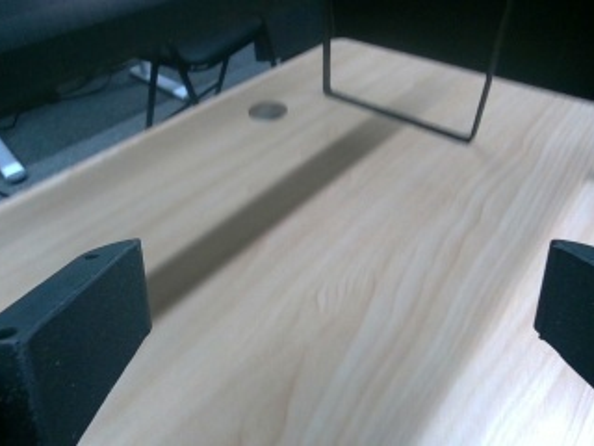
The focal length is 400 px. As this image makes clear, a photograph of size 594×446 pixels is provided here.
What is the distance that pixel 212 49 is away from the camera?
1.259m

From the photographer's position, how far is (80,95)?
2.112m

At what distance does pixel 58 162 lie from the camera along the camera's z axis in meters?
1.657

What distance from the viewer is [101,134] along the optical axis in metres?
1.803

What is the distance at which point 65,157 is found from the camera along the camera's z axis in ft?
5.527

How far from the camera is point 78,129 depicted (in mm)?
1851

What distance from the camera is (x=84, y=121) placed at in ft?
6.224
